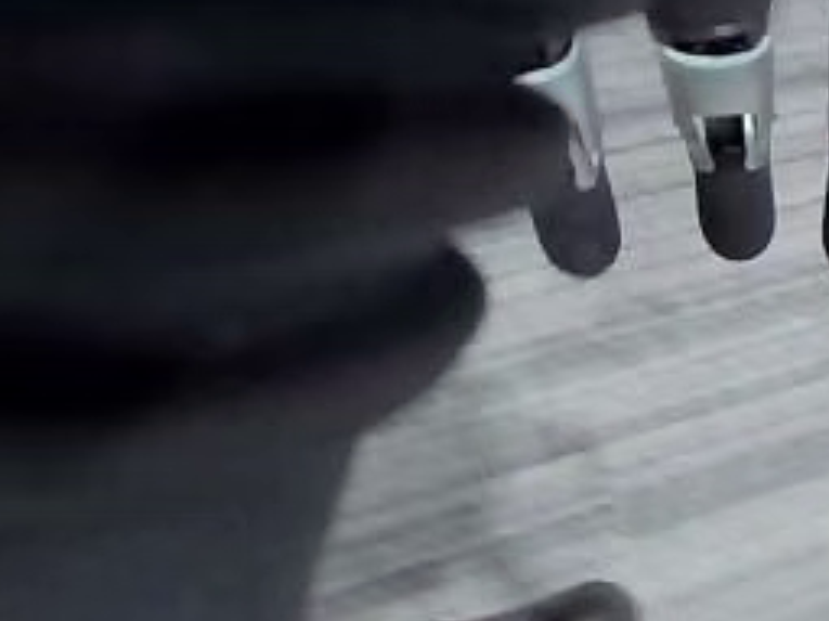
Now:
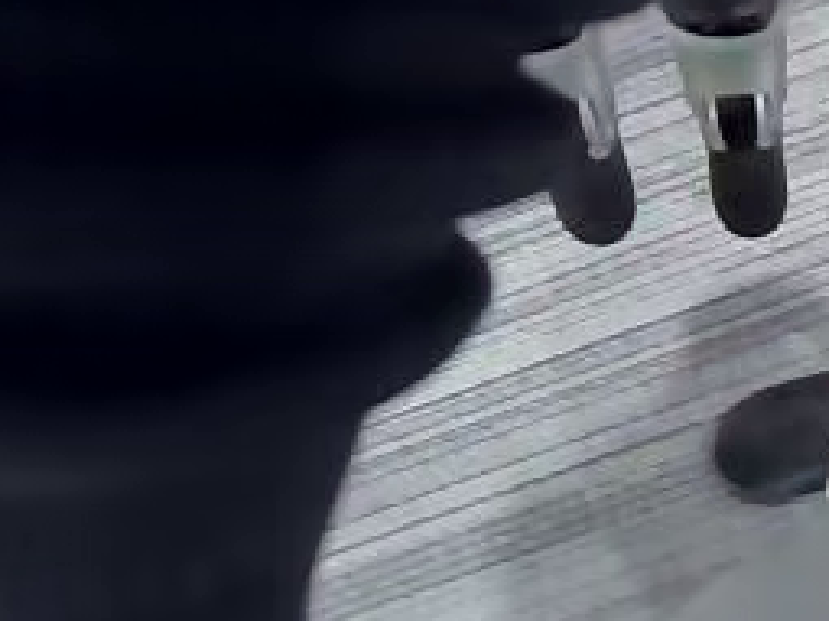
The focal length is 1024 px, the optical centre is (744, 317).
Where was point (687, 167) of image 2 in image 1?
hidden
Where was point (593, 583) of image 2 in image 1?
out of view
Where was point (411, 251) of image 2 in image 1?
on the gripper
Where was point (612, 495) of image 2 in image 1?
out of view
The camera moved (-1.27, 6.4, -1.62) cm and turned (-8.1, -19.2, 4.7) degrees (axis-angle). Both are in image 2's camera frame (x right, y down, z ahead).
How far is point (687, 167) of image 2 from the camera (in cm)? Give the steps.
In image 1: hidden, so can't triangulate
Depth: about 60.5 cm
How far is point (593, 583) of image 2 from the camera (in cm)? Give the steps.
In image 1: out of view, so can't triangulate
Depth: about 58.9 cm
